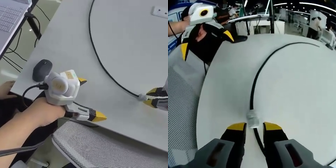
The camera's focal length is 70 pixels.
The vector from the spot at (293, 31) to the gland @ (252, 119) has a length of 447.7 cm.
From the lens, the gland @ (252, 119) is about 11.4 cm away.
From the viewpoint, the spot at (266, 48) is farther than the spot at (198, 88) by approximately 7.8 cm.
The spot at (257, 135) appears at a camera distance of 10.8 cm.
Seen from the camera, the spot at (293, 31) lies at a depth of 273.7 cm.
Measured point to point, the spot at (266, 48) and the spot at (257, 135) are 30.0 cm apart.
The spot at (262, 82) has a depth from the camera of 17.9 cm.
